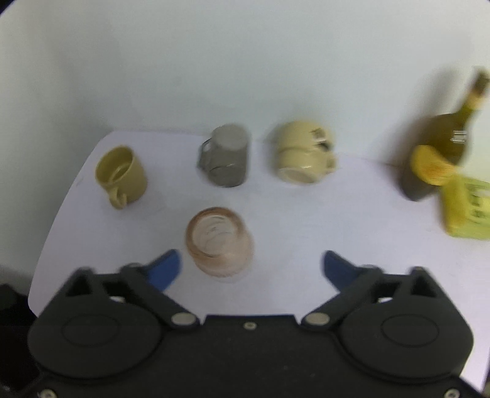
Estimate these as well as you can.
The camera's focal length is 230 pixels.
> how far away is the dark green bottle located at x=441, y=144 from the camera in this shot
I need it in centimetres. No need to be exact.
Approx. 24 centimetres.
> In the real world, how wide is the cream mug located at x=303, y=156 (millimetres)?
Approx. 89 millimetres.
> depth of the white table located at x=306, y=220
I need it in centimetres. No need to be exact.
Approx. 34 centimetres.
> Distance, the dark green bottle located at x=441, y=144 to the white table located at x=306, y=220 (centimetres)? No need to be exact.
Approx. 24 centimetres.
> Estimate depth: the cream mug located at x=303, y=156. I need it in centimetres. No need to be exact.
Approx. 32 centimetres.
